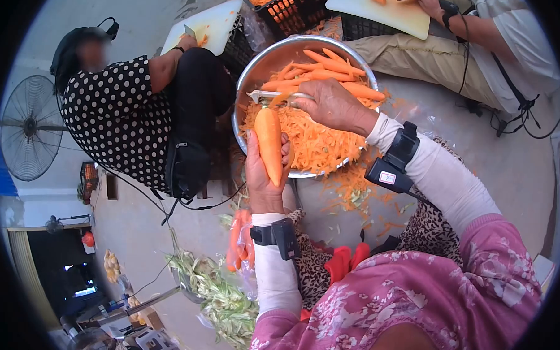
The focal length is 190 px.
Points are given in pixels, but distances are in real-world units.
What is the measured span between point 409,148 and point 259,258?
303mm

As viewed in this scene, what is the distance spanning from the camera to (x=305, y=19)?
2.217ft

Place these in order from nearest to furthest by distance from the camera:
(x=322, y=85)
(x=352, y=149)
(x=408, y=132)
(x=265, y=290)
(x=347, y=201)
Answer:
(x=408, y=132), (x=322, y=85), (x=265, y=290), (x=352, y=149), (x=347, y=201)

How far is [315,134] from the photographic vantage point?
22.93 inches

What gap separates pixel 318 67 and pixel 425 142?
0.585m

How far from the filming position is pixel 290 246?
0.967 feet

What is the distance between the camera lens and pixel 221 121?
36.24 inches

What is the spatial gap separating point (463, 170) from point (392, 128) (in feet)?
0.411

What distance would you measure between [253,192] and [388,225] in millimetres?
604

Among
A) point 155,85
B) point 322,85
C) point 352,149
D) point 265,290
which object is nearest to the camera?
point 322,85

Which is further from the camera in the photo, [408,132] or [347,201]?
[347,201]

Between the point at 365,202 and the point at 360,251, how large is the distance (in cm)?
26.2

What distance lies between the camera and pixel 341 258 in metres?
0.445

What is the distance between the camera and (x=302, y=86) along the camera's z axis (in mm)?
273

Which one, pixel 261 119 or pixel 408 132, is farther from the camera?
pixel 261 119

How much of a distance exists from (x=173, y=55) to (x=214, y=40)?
29.2cm

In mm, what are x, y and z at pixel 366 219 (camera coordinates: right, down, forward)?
(338, 178, 683)

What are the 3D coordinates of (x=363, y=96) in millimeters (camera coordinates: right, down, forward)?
(271, -252, 536)

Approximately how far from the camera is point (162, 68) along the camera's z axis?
0.403m

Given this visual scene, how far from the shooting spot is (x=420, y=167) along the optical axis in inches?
8.24

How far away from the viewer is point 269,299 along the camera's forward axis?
0.282 m

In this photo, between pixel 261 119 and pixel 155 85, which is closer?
pixel 261 119

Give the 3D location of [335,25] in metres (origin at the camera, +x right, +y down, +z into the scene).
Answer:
(0.265, -0.722, 0.678)
